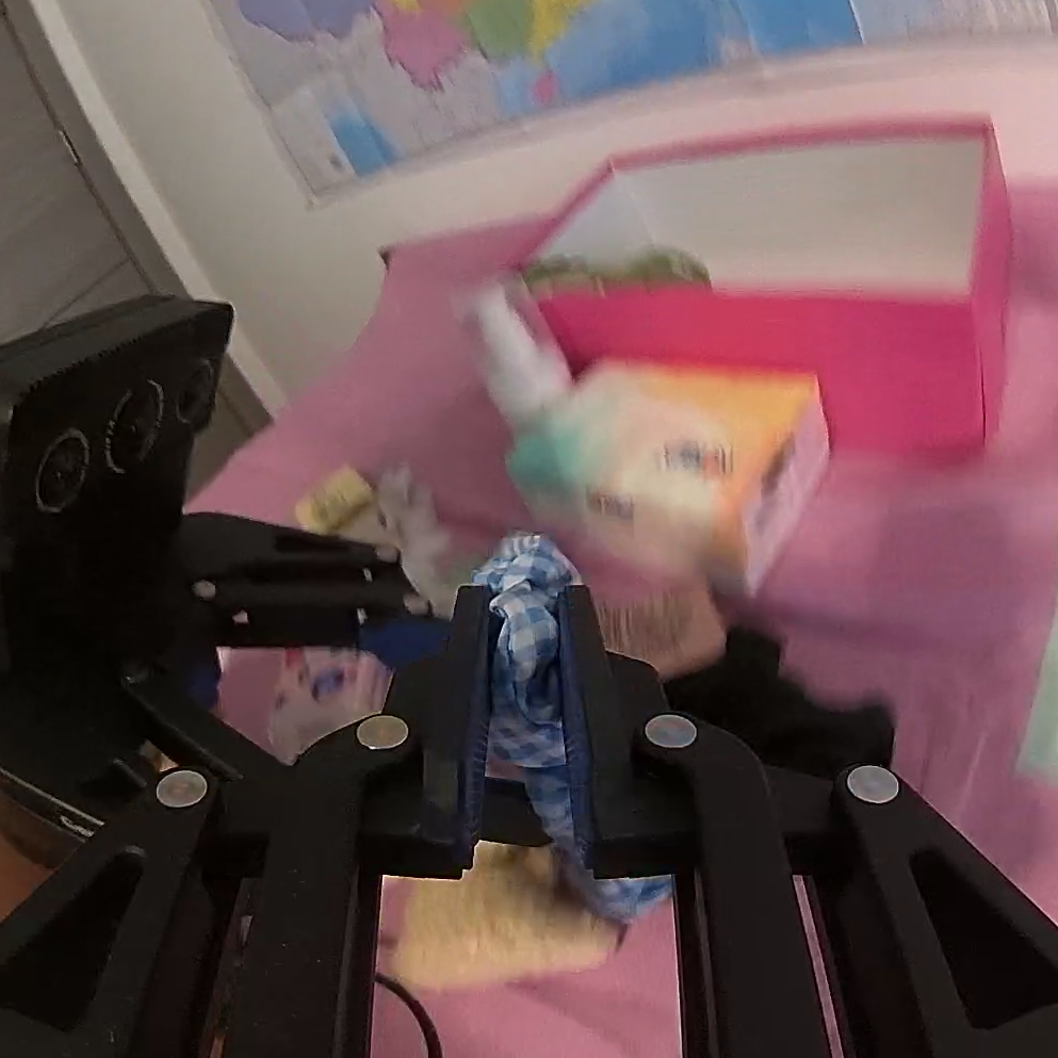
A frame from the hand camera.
checking depth order, the yellow tissue pack located at (x=684, y=469) or the pink box located at (x=850, y=247) nearer the camera? Answer in JSON.
=> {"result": "yellow tissue pack"}
i need the depth for the black cloth located at (x=744, y=695)
(in metres) Answer in JSON.
=> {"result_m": 0.185}
Give me the width of the yellow tissue pack located at (x=684, y=469), please. (in metres) Answer in JSON.
=> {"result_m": 0.093}
What is the length of the yellow tissue pack located at (x=684, y=469) at its widest or tallest, whichever is longer in metres? Answer in JSON.
=> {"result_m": 0.136}
